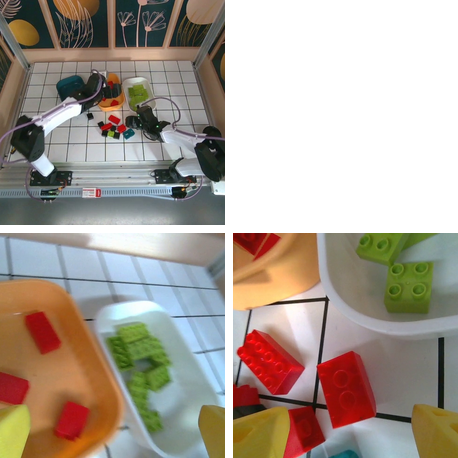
Q1. So how far away from us is the spot at pixel (x=151, y=249) in this picture?
A1. 20.2 inches

Q2. So how far away from us is the spot at pixel (x=119, y=355) in this picture?
A2. 12.6 inches

Q3. So how far away from us is the spot at pixel (x=182, y=320) in this picture?
A3. 18.3 inches

Q4. So how far away from us is the orange tub near (x=105, y=390) in this picture?
A4. 10.2 inches

Q5. So how far away from us is the spot at pixel (x=66, y=282) in this picture?
A5. 14.6 inches

Q6. So how far away from us is the spot at pixel (x=137, y=435) in this picture?
A6. 10.4 inches

Q7. How far back from the lens is the spot at pixel (x=209, y=423)?
A7. 3.4 inches

